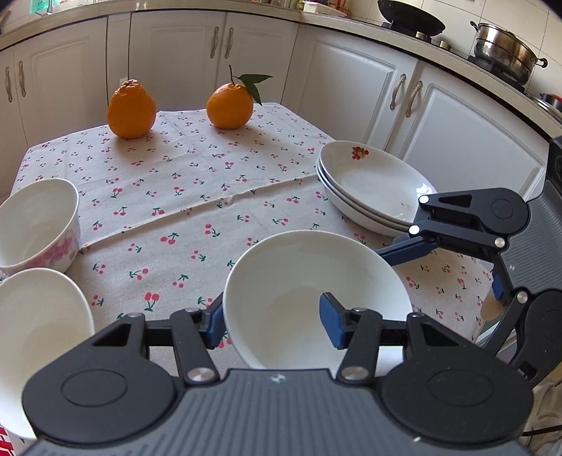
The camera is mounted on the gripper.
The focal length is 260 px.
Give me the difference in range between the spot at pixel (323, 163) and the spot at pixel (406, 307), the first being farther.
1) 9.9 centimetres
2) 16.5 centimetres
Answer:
2) 16.5 centimetres
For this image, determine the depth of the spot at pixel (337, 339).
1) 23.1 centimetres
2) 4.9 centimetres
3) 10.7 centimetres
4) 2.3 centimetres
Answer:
3) 10.7 centimetres
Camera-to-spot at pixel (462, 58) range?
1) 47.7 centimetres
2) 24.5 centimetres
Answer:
1) 47.7 centimetres
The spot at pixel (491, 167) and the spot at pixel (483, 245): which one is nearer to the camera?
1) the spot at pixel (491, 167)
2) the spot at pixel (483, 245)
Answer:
2) the spot at pixel (483, 245)
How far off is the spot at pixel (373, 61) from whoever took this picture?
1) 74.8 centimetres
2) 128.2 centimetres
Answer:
1) 74.8 centimetres
